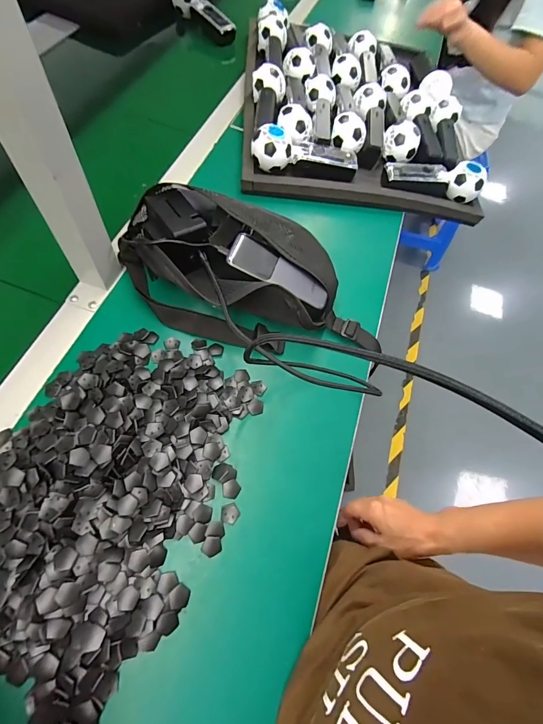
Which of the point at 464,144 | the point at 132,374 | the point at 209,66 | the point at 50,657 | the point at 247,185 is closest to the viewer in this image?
the point at 50,657

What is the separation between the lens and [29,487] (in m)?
0.316

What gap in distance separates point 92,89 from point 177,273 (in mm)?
618

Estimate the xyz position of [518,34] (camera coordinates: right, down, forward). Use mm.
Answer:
(637, -843, 894)

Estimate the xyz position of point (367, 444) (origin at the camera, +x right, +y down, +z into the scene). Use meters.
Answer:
(0.322, 0.279, 1.143)

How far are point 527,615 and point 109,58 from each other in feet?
3.436

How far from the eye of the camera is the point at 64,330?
407 mm

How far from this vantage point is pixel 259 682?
0.291 m

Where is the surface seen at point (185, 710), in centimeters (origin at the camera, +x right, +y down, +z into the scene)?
(-7.2, 29.1, 27.9)

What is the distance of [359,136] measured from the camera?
1.888 ft

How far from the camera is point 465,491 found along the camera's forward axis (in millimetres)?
1178

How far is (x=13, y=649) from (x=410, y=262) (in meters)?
1.655

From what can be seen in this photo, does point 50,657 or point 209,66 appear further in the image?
point 209,66

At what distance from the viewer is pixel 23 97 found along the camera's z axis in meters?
0.257

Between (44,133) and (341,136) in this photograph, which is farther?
(341,136)

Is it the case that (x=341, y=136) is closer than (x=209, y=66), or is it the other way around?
(x=341, y=136)

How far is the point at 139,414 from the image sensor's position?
0.358 meters

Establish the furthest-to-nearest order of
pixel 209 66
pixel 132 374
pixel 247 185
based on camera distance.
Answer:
pixel 209 66 → pixel 247 185 → pixel 132 374

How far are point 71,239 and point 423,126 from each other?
622mm

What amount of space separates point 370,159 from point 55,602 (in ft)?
2.408

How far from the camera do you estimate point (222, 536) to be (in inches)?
13.03

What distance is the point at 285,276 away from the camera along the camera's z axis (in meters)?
0.414

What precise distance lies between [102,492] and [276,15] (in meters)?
0.942
